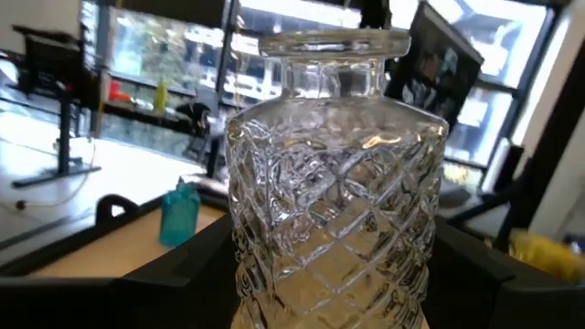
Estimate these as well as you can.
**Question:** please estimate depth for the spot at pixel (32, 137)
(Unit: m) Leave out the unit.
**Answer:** 2.953

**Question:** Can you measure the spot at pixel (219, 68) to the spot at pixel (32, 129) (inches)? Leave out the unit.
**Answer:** 79.6

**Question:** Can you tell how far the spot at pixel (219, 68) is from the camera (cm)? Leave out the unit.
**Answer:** 309.7

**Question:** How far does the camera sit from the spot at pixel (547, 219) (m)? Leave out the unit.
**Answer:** 2.513

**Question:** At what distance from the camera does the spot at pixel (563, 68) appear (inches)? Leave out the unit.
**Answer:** 91.0

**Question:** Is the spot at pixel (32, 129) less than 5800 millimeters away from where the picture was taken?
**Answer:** yes

